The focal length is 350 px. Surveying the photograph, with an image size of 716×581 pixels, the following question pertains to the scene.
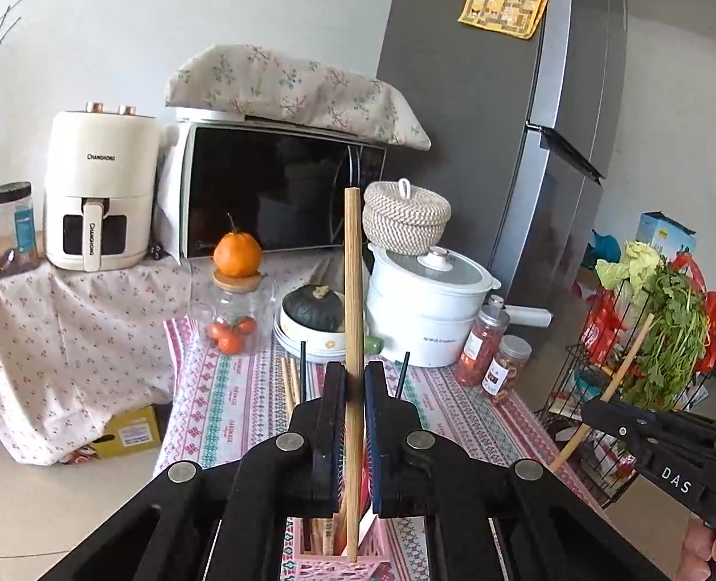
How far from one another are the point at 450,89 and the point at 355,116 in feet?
1.158

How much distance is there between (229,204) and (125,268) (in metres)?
0.244

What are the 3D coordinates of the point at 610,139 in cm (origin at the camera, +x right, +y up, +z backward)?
(104.4, 61.7, -106.4)

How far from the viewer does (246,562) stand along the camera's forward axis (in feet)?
0.126

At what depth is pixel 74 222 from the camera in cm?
45.8

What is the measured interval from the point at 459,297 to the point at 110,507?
2.669ft

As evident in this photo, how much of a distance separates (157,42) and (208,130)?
42.1 centimetres

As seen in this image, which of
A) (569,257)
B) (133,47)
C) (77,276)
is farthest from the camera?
(569,257)

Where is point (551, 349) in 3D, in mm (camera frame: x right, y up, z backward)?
(918, -283, -1469)

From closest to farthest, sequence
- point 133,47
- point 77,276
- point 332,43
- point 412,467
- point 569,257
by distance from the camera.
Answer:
1. point 412,467
2. point 77,276
3. point 133,47
4. point 332,43
5. point 569,257

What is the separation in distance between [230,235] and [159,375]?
393mm

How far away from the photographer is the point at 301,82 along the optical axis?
1.820 ft

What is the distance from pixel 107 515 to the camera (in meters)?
0.458

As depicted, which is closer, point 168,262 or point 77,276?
point 77,276

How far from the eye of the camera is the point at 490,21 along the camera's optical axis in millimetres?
659

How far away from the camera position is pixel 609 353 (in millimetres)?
537

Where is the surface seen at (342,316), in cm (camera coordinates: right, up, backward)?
(-2.8, -4.6, -61.7)

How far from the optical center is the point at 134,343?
2.039 feet

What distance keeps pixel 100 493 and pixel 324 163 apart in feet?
2.864

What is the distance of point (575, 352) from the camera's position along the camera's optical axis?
62.3 cm

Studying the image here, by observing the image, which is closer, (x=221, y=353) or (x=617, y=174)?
(x=221, y=353)

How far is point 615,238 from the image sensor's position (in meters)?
2.433

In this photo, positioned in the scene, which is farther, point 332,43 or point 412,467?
point 332,43
